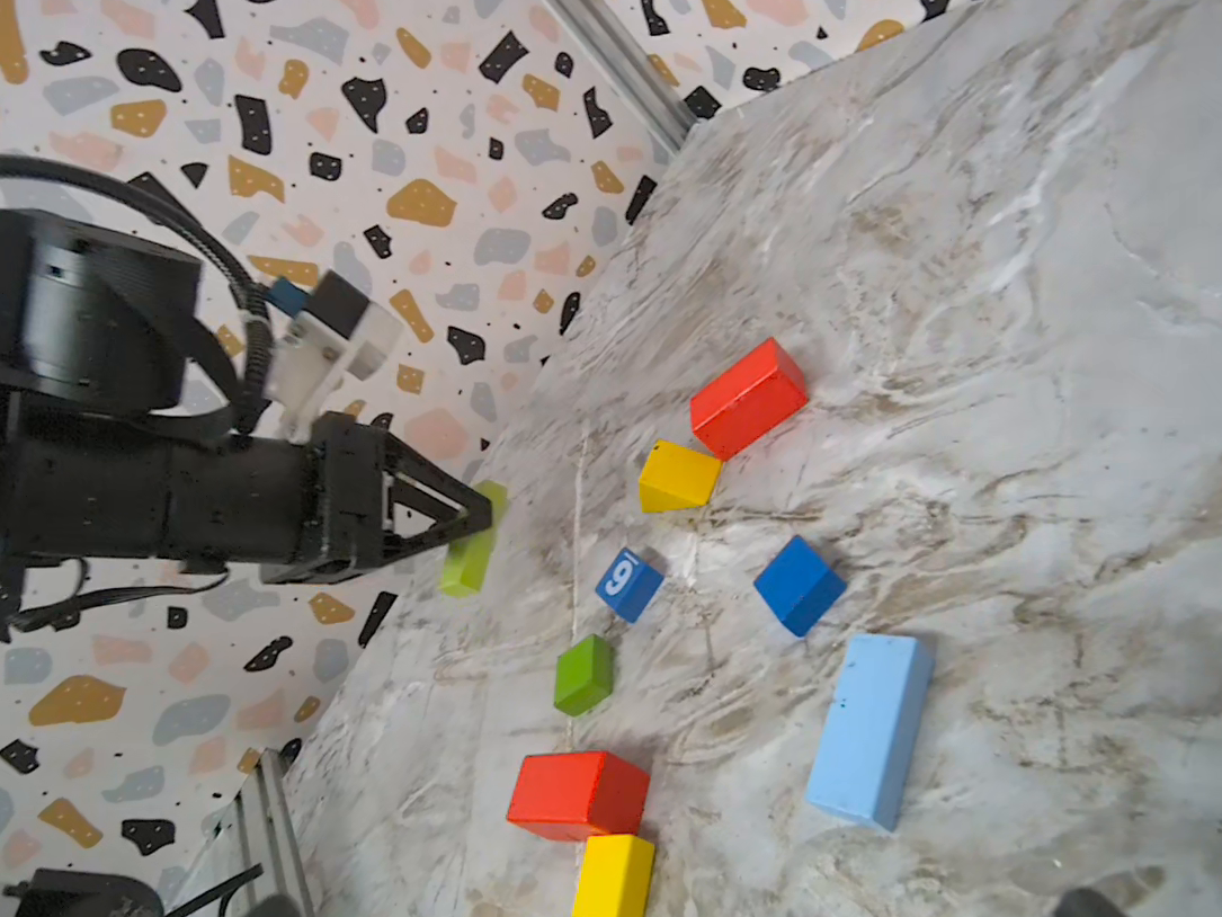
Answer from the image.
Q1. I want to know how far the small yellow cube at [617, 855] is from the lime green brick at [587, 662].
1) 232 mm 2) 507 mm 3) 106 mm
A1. 3

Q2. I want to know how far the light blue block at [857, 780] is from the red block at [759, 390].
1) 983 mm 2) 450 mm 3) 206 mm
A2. 3

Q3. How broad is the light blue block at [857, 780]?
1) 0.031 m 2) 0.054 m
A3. 1

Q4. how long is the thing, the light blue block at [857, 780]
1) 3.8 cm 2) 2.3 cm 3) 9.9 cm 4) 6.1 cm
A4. 4

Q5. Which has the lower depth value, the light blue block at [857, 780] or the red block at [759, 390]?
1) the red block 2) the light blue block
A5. 2

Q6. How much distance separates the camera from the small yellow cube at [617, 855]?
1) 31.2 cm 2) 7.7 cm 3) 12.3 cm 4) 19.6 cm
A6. 1

